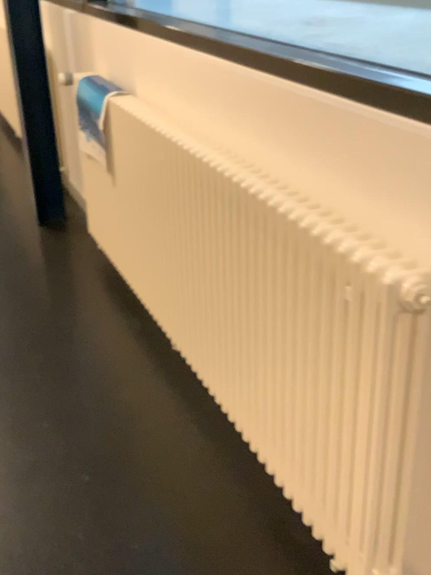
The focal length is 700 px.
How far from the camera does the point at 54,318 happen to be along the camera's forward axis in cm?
277

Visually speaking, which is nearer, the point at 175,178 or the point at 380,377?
the point at 380,377

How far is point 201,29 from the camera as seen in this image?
217cm

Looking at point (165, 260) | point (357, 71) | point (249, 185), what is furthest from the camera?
point (165, 260)

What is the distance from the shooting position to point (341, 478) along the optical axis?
1496mm

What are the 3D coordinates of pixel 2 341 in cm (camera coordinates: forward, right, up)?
(262, -80, -20)

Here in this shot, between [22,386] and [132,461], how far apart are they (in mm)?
554

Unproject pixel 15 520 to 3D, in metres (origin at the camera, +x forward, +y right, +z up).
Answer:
(1.83, -0.51, -0.60)

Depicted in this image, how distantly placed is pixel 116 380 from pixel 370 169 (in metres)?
1.33

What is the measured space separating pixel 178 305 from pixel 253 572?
35.0 inches

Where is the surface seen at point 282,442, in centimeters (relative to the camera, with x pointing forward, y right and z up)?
(174, 16, -38)

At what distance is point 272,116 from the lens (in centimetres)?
165

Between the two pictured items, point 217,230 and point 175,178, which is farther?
point 175,178

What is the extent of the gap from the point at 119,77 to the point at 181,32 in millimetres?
627

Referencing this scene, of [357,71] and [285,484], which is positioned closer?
[357,71]

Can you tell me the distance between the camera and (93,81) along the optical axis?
9.69 feet

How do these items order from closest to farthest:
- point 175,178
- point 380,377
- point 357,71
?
1. point 380,377
2. point 357,71
3. point 175,178

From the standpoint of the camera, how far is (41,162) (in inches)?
142

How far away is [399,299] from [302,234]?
1.03ft

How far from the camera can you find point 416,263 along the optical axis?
123 centimetres

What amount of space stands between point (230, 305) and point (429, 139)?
2.72 feet

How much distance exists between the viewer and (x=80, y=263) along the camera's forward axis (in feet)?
10.6

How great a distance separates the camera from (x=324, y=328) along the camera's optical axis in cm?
142
